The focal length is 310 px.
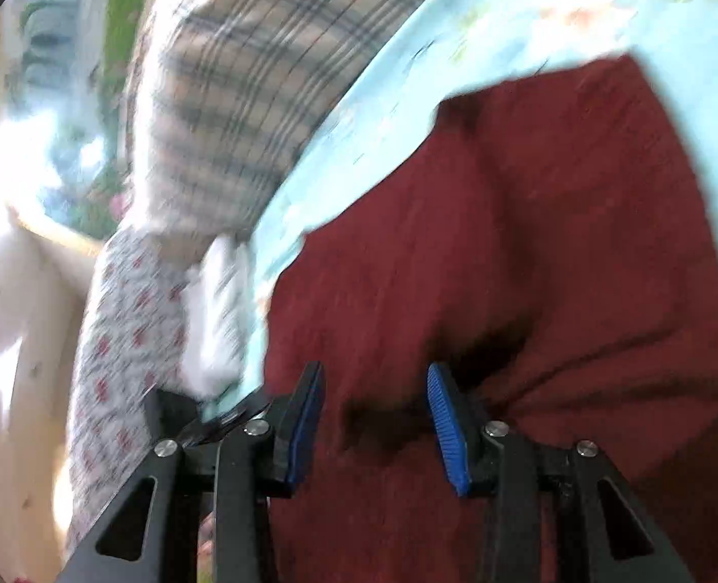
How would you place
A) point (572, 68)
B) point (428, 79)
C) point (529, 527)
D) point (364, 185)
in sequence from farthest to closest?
point (364, 185), point (428, 79), point (572, 68), point (529, 527)

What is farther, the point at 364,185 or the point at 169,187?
the point at 169,187

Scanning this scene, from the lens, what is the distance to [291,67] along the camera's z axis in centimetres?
32.7

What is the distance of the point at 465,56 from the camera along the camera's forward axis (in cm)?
21.3

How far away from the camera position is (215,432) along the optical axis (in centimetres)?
21.6

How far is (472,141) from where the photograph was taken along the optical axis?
20.0 cm

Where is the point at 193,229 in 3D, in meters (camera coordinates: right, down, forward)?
(-0.374, -0.138, 0.626)

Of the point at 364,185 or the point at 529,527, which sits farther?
the point at 364,185

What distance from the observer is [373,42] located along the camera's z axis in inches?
11.50

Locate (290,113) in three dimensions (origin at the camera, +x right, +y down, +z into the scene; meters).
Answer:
(-0.103, -0.260, 0.397)

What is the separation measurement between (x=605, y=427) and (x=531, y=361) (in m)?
0.051

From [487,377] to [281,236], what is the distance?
17.14 inches

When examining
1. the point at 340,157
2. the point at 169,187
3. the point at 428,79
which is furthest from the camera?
the point at 169,187

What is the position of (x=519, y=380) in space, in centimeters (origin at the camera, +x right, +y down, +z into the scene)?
(7.7, 4.4, 13.3)

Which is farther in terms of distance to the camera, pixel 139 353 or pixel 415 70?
pixel 139 353

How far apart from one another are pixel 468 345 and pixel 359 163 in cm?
26.4

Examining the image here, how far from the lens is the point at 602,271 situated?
0.108 m

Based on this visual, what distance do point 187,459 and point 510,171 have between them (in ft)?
0.703

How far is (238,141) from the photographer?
1.443 feet

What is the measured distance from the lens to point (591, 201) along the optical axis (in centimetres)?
11.8

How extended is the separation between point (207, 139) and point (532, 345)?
20.58 inches

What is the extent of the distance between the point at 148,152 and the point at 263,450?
619mm

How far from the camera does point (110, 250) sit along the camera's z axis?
2.287 feet
